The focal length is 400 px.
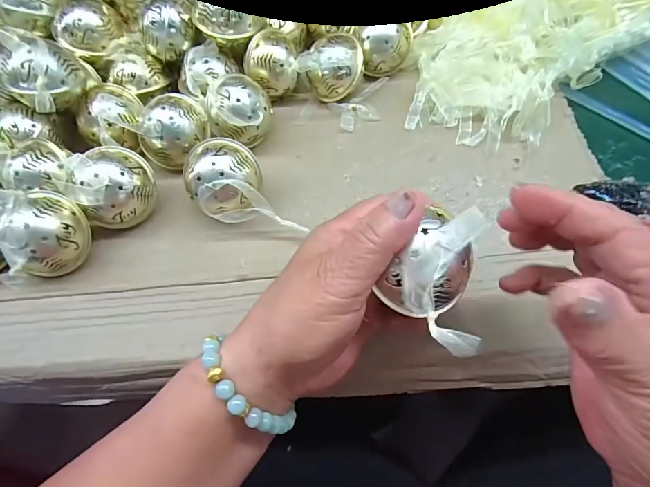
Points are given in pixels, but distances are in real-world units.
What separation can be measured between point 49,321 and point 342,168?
252mm

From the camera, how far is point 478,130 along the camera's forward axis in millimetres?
356

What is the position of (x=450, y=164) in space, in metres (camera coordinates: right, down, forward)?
(0.108, -0.068, 0.345)

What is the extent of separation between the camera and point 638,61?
0.394 m

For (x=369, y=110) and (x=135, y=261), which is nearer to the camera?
(x=135, y=261)

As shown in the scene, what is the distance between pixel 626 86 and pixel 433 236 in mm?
354

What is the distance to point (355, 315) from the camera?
0.617 feet

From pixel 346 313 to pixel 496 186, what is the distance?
216mm

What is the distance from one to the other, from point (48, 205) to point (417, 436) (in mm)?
762

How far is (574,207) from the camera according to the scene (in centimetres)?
16.9

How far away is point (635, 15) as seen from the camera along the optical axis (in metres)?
0.377

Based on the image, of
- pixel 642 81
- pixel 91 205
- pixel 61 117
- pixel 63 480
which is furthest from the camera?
pixel 642 81

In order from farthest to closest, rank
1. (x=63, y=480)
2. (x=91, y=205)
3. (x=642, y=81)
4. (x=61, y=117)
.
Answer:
1. (x=642, y=81)
2. (x=61, y=117)
3. (x=91, y=205)
4. (x=63, y=480)

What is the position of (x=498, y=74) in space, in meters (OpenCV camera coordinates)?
(0.158, -0.155, 0.366)

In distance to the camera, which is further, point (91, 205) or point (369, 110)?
point (369, 110)

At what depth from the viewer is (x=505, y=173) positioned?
1.113 ft

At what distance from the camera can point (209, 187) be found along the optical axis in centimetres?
29.1

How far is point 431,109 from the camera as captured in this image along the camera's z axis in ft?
1.185

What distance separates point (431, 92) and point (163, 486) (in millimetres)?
348

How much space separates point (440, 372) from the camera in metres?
0.274

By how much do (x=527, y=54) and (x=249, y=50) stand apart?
254 millimetres

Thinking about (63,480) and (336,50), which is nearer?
(63,480)

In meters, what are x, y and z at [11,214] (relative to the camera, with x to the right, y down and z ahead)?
(-0.216, -0.020, 0.275)
